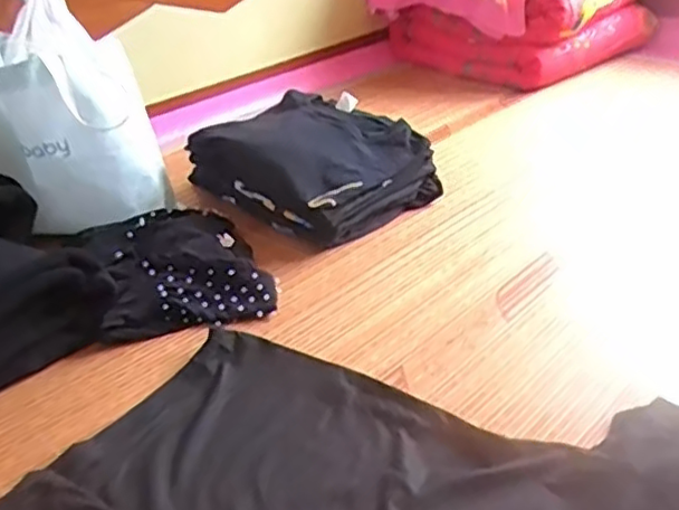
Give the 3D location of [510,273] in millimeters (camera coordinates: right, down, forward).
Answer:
(229, 25, 942)

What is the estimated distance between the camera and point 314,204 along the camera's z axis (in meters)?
0.972

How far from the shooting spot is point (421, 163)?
44.08 inches

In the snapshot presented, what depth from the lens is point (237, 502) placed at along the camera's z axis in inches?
24.91

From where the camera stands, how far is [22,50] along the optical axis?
95.5 cm

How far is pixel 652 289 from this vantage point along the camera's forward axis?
0.937 m

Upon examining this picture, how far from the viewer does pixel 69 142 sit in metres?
0.939

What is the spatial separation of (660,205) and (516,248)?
0.307 metres

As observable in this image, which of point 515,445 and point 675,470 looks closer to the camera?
point 675,470

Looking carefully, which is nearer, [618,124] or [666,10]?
[618,124]

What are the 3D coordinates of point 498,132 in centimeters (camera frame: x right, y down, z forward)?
(31.3, -24.1, 138.9)

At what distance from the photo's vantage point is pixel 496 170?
1238mm

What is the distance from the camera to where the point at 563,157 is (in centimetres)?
127.5

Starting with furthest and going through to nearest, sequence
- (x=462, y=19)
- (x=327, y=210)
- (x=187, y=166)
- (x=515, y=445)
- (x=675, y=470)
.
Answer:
(x=462, y=19) → (x=187, y=166) → (x=327, y=210) → (x=515, y=445) → (x=675, y=470)

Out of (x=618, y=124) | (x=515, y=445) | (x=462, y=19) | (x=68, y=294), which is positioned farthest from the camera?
(x=462, y=19)

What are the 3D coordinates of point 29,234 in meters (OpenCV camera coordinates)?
(-0.446, -0.030, 1.017)

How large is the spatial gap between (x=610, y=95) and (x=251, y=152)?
2.965 ft

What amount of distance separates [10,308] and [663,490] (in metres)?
0.647

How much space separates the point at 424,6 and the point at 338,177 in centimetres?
84.5

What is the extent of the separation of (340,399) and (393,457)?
0.095 meters

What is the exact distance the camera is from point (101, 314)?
83.9 cm

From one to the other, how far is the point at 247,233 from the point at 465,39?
3.051ft

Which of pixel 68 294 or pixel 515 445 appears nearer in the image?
pixel 515 445
